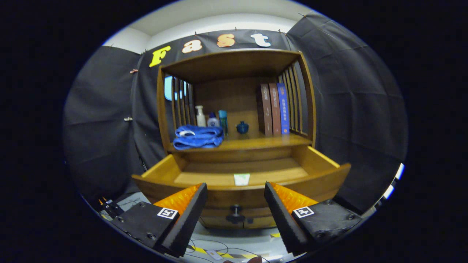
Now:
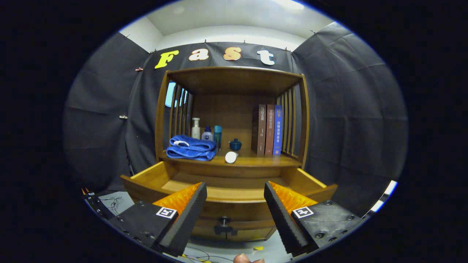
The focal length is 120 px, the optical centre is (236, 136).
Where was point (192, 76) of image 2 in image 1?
[189, 67]
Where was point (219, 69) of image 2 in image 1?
[214, 55]
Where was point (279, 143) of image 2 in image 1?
[286, 121]
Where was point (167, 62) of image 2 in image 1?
[161, 58]
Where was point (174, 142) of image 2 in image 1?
[179, 133]
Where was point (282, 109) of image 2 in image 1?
[285, 87]
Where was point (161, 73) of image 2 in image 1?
[155, 70]
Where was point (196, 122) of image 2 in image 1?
[199, 110]
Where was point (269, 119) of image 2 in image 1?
[273, 98]
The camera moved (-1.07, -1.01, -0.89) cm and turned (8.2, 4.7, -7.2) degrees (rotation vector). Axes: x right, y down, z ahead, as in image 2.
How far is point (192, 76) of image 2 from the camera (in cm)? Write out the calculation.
Match in image 1: (189, 67)
Lens distortion: too large to triangulate
Estimated depth ≈ 41.2 cm
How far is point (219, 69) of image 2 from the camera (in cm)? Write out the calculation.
Match in image 1: (214, 55)
Lens distortion: too large to triangulate
Estimated depth ≈ 36.3 cm
